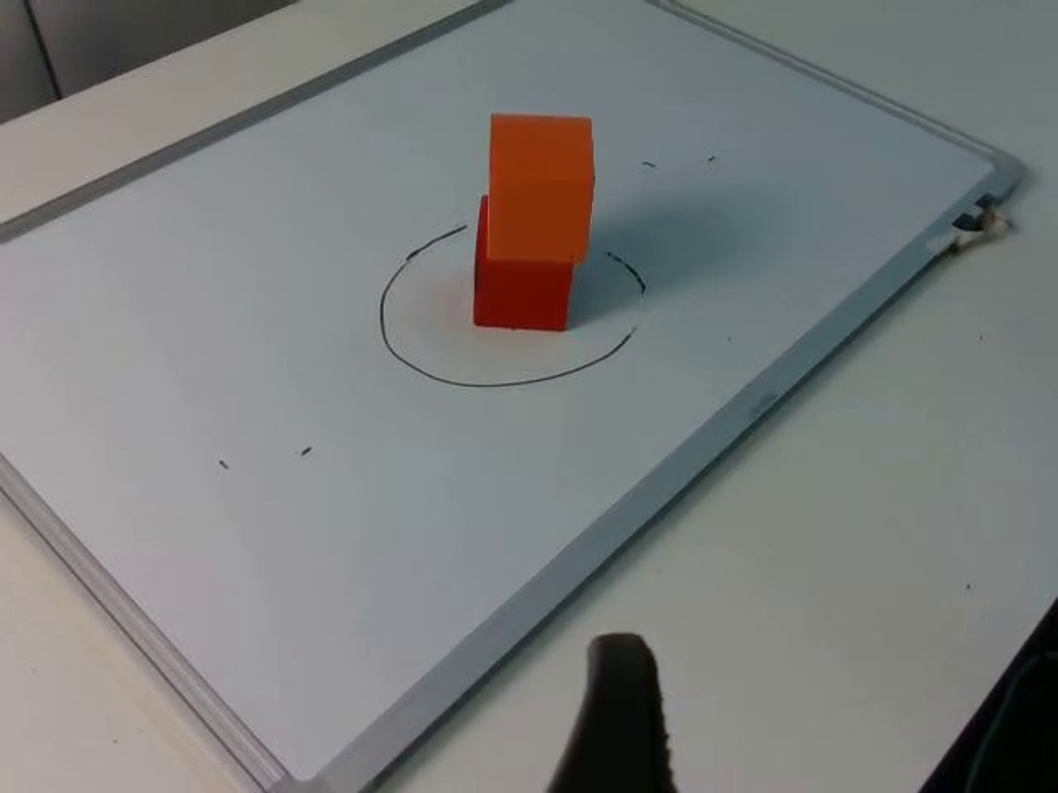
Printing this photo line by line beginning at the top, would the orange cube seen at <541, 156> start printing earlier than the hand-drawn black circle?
yes

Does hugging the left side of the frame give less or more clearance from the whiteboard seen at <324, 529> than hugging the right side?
less

